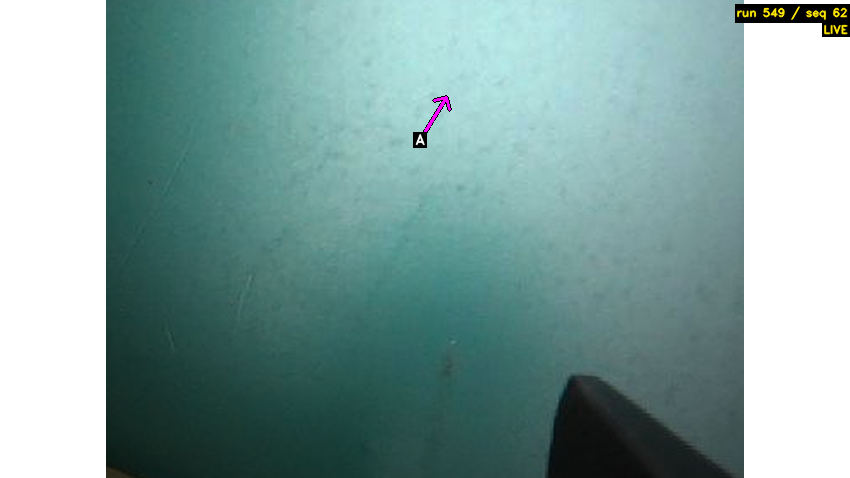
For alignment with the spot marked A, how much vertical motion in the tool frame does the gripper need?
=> Looking through the wrist camera, the vertical separation between the gripper's forward line and the spot marked A is 1.0 cm up.
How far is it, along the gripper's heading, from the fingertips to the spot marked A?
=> The approach-axis offset between the TCP and the spot marked A is 17.0 cm.
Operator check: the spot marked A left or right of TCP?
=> To reach the spot marked A, the hand has to go right.
